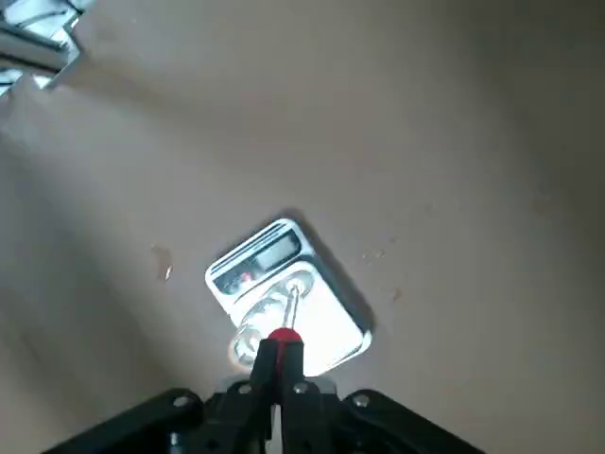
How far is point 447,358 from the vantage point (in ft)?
1.588

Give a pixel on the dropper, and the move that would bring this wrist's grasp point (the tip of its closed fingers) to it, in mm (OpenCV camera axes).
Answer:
(285, 339), offset (1, -10, -9)

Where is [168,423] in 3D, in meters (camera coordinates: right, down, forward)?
(-0.035, 0.051, 0.094)

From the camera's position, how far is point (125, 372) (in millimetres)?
575

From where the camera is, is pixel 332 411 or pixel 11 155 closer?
pixel 332 411

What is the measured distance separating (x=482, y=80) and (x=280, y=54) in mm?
239

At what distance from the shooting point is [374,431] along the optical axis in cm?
9.2

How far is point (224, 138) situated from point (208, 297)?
0.736 ft

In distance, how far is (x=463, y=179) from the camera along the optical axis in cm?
43.8

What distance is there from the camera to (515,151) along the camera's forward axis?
42.3cm

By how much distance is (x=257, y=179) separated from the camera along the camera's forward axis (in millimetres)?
480

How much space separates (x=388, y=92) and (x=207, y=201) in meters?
0.272

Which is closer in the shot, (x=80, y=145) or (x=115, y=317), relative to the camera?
(x=80, y=145)

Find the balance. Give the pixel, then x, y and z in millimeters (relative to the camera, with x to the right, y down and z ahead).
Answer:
[257,258], at (-60, 39, 479)

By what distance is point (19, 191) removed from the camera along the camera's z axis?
546 mm

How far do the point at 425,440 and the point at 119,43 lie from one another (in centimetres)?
55.9

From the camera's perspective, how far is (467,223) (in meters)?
0.447

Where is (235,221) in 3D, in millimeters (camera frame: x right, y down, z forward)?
(-92, -9, 496)

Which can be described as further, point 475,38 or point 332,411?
point 475,38
